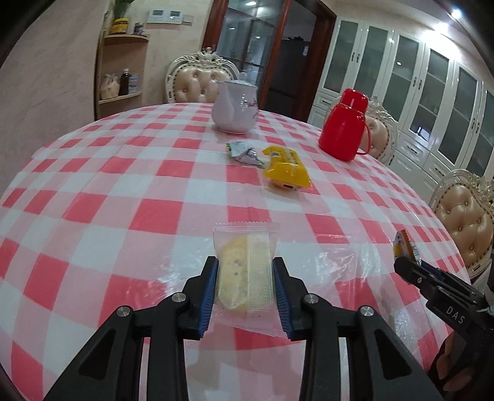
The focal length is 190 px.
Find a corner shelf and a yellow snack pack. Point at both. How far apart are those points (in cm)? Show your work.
Corner shelf: at (120, 71), depth ≈ 64.8 cm
Yellow snack pack: at (285, 168), depth ≈ 26.4 cm
Difference in the image plane ≈ 101.1 cm
Depth difference = 64.8 - 26.4 = 38.4 cm
Total distance = sqrt(difference in the image plane^2 + depth difference^2) = sqrt(101.1^2 + 38.4^2) = 108.1 cm
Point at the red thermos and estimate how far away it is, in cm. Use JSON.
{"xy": [344, 124], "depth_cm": 46.1}
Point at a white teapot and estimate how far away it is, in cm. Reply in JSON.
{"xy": [234, 109], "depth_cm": 40.6}
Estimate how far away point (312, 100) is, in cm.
195.3
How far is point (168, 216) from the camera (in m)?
0.202
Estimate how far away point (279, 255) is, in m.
0.191
